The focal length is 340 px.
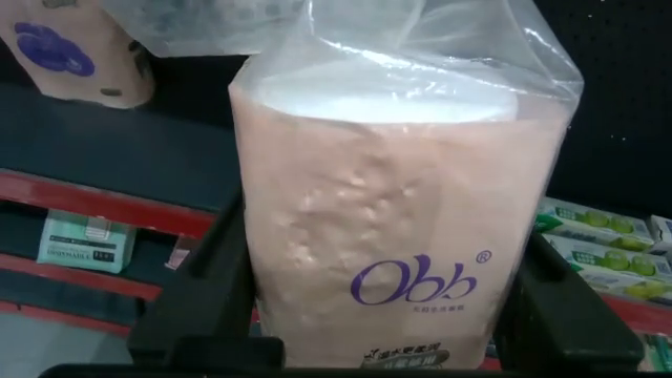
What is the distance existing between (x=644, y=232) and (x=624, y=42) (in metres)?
0.27

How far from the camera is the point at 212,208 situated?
430 mm

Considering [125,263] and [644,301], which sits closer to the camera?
[644,301]

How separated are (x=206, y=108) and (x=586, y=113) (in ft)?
2.02

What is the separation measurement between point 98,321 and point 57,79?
909 mm

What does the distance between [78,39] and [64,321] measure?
1.09 m

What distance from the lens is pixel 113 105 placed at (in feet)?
1.60

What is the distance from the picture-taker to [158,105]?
50.3 cm

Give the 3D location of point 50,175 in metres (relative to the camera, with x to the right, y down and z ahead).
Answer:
(-0.362, -0.019, 0.434)

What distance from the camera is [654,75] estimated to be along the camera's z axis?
512mm

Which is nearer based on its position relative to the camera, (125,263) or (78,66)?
(78,66)

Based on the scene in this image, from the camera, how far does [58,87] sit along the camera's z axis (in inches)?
18.79

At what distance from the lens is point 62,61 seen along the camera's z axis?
440mm

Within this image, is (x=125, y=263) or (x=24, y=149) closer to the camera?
(x=24, y=149)

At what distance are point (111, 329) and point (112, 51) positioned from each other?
3.312ft

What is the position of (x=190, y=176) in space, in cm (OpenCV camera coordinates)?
(-19.1, -1.8, 45.0)

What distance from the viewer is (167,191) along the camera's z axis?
43.6 cm

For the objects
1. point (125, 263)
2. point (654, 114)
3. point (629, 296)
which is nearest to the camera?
point (629, 296)

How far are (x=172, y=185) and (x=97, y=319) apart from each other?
918 mm

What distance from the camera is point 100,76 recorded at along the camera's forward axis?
0.45 m

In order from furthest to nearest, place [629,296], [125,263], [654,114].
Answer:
[125,263], [654,114], [629,296]

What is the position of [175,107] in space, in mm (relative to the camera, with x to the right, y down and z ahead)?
(-235, -122, 503)

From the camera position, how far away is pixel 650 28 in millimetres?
464
